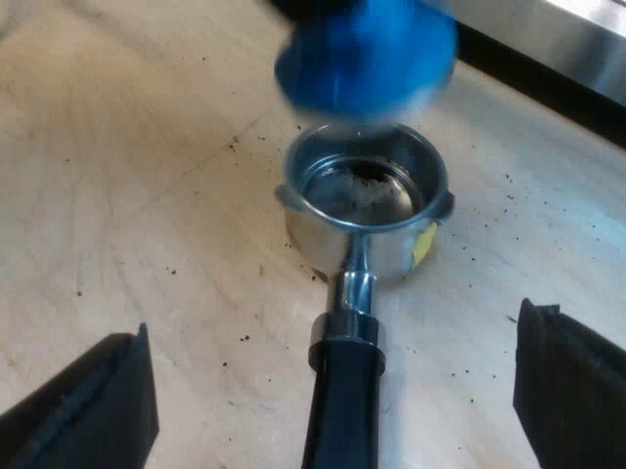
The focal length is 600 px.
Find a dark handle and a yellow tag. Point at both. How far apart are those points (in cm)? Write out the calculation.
Dark handle: at (342, 435), depth ≈ 17.7 cm
Yellow tag: at (424, 239), depth ≈ 22.3 cm
Gap in the image plane ≈ 6.7 cm
Depth gap = 22.3 − 17.7 = 4.6 cm
Total distance = √(gap in the image plane² + depth gap²) = √(6.7² + 4.6²) = 8.1 cm
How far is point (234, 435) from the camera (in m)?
0.199
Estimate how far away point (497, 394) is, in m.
0.209
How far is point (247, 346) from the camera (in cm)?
21.8
